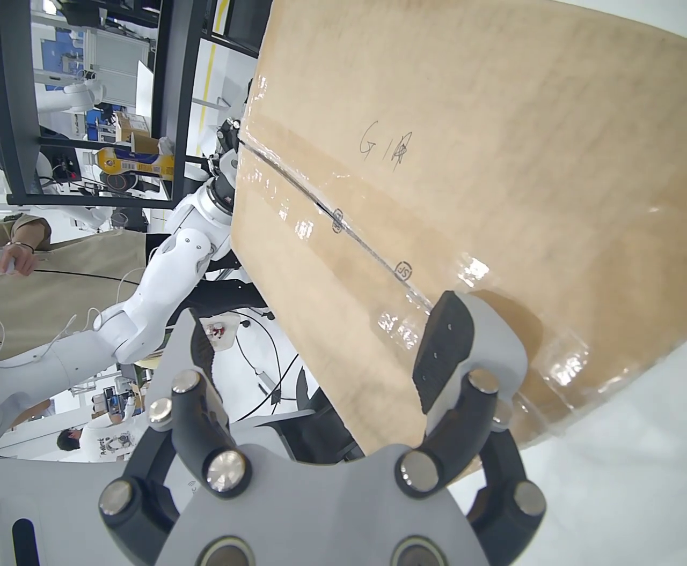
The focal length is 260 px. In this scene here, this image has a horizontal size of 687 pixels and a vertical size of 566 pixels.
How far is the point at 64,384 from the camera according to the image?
40.2cm

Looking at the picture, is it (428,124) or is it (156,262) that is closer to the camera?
(428,124)

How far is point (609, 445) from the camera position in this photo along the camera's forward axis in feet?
0.641

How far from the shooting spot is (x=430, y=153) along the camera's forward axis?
10.9 centimetres

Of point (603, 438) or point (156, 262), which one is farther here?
point (156, 262)

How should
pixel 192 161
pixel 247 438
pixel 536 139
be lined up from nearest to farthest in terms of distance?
pixel 536 139 < pixel 247 438 < pixel 192 161

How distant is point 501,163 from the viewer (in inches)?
3.54

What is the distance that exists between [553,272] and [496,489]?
69 millimetres

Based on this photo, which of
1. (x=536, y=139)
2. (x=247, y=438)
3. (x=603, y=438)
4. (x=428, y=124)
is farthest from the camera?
(x=247, y=438)

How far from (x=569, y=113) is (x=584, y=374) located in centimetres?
8.5

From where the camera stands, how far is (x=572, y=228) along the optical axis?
0.257ft

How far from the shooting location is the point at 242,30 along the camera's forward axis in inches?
54.49

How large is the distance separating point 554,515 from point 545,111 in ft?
1.163

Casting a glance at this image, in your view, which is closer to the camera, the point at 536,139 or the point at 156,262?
the point at 536,139

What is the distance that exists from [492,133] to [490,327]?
7.0 centimetres

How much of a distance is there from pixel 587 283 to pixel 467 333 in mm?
41

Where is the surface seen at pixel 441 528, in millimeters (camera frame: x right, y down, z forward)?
(19, 47, 46)

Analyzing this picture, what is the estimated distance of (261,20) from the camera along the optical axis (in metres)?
1.257

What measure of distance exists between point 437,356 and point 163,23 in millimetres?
1008

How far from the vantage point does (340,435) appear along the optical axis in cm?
74.8

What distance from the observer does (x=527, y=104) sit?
0.263 feet

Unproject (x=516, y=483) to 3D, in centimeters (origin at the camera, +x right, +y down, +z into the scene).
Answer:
(4.4, 5.0, 6.1)

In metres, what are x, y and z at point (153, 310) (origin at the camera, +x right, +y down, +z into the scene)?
(-0.313, 0.046, 0.423)
